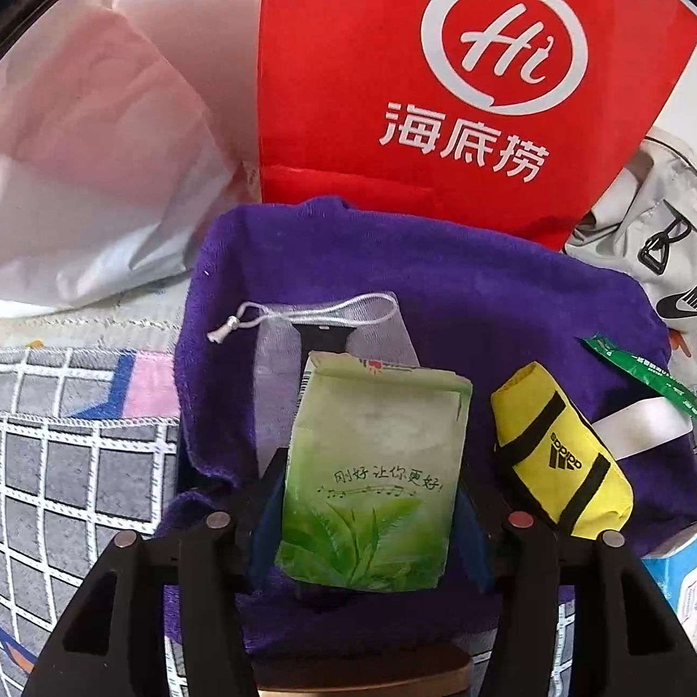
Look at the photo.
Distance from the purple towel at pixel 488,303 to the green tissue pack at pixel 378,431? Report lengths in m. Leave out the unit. 0.147
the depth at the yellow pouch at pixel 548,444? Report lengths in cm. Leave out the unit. 14.9
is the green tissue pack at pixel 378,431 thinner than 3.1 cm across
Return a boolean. false
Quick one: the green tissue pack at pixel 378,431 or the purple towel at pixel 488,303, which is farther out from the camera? purple towel
